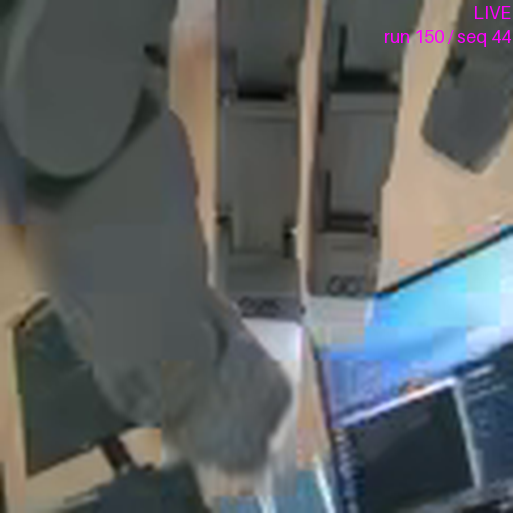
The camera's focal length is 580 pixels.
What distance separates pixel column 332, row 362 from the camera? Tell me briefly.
That's 106.9 cm.
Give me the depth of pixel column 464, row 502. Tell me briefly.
Approximately 91.3 cm.
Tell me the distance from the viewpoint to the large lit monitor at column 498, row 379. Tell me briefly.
I'd say 91.9 cm.
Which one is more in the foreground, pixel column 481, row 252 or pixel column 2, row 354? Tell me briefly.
Closer: pixel column 481, row 252
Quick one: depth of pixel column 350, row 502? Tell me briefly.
Maybe 101.1 cm.
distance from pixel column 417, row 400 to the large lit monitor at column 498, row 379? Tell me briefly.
I'd say 13.0 cm.
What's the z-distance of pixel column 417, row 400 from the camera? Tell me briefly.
Its depth is about 98.0 cm.
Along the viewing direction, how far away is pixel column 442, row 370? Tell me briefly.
Close to 96.5 cm.
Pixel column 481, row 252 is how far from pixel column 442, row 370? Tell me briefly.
16.0 cm
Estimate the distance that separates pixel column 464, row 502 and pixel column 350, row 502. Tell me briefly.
Somewhere around 19.4 cm.
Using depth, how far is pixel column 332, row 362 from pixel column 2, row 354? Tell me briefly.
Estimated: 325.5 cm.
